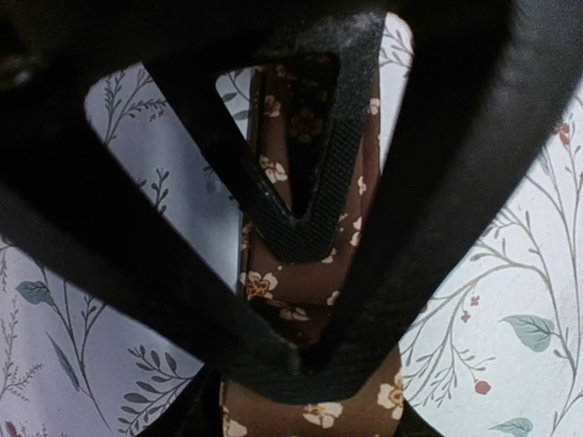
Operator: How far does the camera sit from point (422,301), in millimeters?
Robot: 33
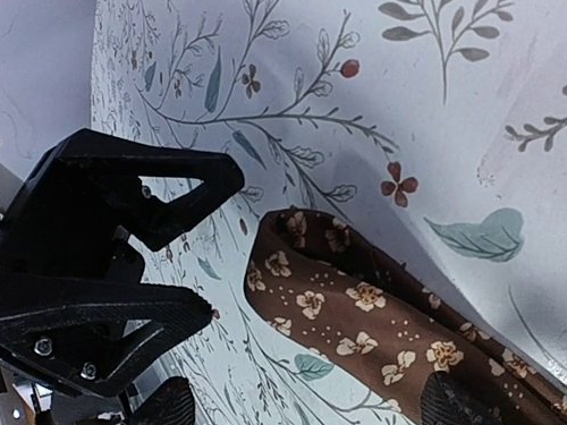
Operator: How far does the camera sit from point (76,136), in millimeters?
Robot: 147
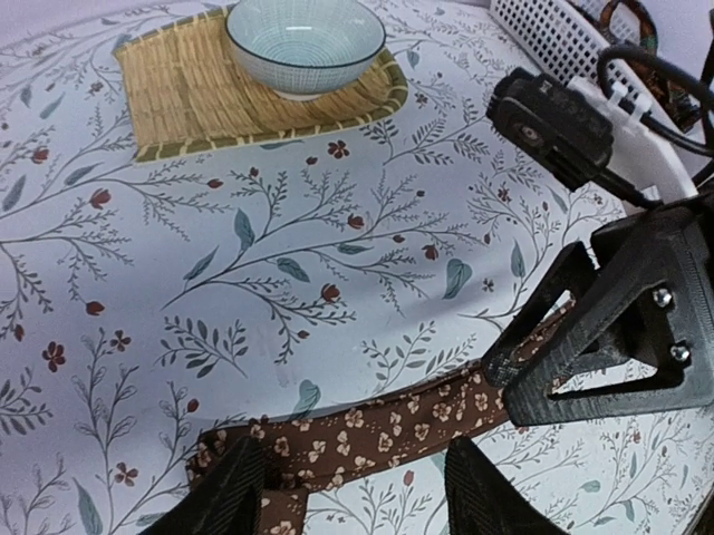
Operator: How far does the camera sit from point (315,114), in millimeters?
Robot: 261
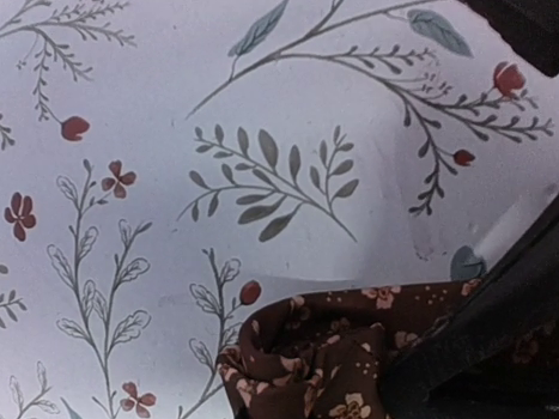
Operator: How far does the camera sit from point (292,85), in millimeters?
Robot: 118
